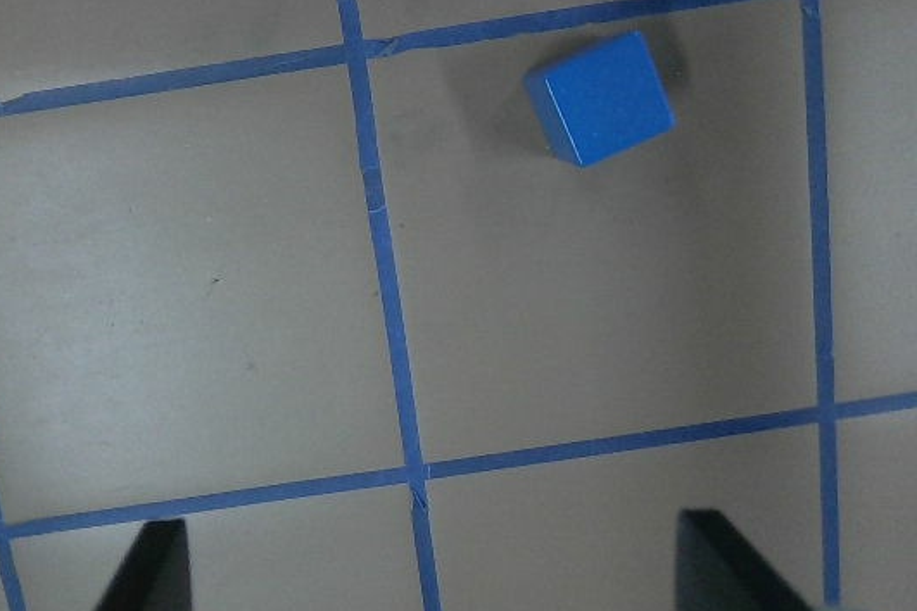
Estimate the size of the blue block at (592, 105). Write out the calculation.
Real span ≈ 5.8 cm
Edges: (543, 125), (658, 79)
Apparent span = √((658 - 543)² + (125 - 79)²) = 124 px
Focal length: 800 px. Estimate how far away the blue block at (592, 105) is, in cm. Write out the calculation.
Distance = focal length · real span / apparent span = 800 · 5.8 / 124 = 37.4 cm
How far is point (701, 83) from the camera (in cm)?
42.4
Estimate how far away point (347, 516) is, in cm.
46.9
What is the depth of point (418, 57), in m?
0.42
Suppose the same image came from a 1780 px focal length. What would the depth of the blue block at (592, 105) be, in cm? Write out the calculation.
Distance = focal length · real span / apparent span = 1780 · 5.8 / 124 = 83.3 cm
